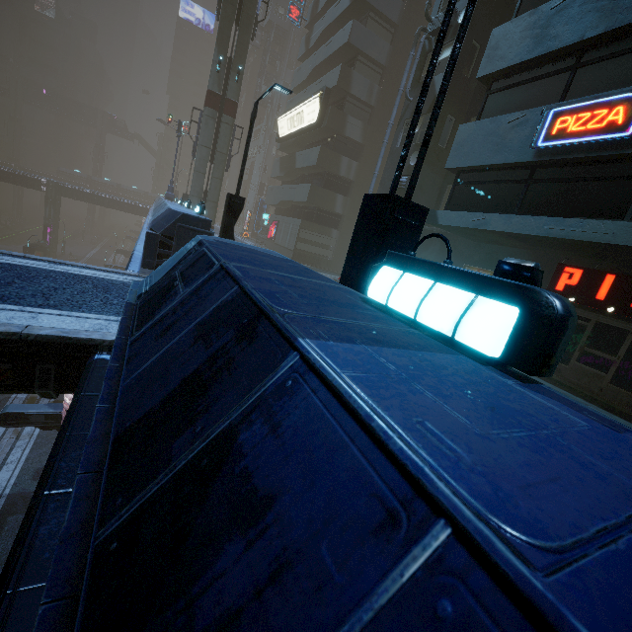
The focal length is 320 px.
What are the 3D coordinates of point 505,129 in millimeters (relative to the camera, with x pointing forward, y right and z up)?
(9781, 5853, 5762)

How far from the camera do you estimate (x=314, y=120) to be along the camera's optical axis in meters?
26.9

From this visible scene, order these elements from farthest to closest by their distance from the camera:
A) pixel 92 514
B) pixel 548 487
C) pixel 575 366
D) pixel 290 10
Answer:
pixel 290 10 > pixel 575 366 > pixel 92 514 > pixel 548 487

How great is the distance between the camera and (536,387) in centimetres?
141

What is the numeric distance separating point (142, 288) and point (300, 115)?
102 ft

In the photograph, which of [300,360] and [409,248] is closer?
[300,360]

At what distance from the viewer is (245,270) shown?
2328 mm

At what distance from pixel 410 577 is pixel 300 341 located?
736mm

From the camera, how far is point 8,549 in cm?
1224

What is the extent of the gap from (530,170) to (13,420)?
20.3 m

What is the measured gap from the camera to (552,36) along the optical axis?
8906 millimetres

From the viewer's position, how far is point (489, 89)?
424 inches

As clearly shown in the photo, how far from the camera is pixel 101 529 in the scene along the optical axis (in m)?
1.01

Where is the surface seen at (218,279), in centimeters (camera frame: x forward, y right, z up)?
(218, -67, 25)

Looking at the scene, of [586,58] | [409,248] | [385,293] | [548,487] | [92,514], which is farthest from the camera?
[586,58]

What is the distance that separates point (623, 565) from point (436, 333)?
1.39 m

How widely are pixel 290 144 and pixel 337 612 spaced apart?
3631cm

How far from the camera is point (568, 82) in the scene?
8641 mm

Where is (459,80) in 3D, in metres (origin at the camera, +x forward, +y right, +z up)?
(14.10, 6.41, 10.51)

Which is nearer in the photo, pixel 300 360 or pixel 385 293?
pixel 300 360

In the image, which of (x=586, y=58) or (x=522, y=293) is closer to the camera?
(x=522, y=293)

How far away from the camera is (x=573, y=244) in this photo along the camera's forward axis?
954 centimetres

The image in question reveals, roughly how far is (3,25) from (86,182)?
48762 mm
